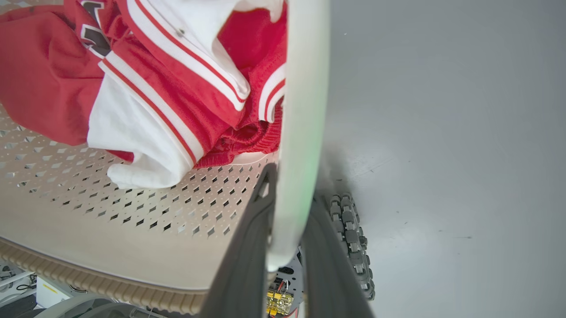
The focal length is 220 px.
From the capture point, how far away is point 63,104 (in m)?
0.17

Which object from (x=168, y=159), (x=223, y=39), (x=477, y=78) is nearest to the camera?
(x=223, y=39)

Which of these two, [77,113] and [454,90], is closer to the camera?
[77,113]

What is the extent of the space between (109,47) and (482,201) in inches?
17.42

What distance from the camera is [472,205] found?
0.930 ft

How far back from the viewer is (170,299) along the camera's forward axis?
0.384ft

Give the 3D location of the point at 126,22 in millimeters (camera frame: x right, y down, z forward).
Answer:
(-101, -87, 137)

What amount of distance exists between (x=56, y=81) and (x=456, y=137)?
0.40 m

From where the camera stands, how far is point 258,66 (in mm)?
149

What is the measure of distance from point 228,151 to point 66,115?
0.13m

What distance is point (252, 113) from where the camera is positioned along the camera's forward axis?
166 millimetres

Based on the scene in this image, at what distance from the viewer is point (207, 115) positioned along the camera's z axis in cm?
17.1

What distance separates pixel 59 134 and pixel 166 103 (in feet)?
0.37

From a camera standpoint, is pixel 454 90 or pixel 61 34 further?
pixel 454 90

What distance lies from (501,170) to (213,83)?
358 mm

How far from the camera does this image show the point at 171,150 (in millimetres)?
167

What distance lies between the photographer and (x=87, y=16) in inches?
6.23

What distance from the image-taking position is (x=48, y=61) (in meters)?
0.16

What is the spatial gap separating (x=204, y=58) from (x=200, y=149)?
0.238 ft

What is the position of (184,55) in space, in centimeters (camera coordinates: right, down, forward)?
(-6.2, -6.4, 13.9)

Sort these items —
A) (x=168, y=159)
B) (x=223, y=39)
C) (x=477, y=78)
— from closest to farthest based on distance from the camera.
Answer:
(x=223, y=39) → (x=168, y=159) → (x=477, y=78)

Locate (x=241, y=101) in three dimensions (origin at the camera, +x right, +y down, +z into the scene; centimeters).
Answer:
(-2.8, -3.8, 15.3)

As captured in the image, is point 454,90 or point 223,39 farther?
point 454,90
